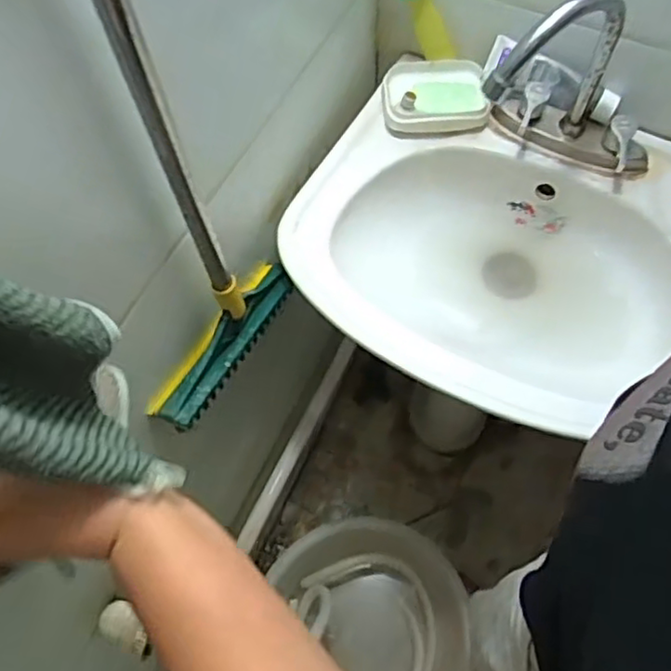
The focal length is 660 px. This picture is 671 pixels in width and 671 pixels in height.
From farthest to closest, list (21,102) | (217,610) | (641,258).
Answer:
(641,258)
(21,102)
(217,610)

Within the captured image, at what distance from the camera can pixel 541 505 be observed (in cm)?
129.7

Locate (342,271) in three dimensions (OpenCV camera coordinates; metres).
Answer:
(0.008, -0.066, 0.681)

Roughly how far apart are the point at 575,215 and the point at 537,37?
0.889 ft

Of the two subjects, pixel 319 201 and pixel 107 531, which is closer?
pixel 107 531

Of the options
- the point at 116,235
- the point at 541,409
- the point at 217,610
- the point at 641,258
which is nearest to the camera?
the point at 217,610

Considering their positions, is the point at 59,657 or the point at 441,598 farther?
the point at 441,598

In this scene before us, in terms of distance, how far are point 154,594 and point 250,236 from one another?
1.358 ft

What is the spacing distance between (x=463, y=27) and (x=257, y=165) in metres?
0.277

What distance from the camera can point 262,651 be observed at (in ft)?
1.090

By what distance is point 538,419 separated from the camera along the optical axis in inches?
23.67

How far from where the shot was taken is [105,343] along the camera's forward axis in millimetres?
376

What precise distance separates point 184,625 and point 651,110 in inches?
26.15

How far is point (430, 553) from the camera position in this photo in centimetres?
113.7

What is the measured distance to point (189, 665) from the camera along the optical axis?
331mm

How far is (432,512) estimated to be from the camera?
51.12 inches

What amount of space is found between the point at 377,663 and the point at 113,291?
91.2cm

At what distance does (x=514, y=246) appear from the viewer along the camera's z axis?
78.2 centimetres

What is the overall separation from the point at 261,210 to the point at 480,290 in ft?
0.865

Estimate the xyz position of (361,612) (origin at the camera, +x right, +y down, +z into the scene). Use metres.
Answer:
(0.047, 0.484, 1.181)

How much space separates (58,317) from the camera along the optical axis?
331 millimetres

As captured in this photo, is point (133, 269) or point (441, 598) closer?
point (133, 269)

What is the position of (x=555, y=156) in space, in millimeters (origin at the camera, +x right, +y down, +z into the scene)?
(245, -200, 708)
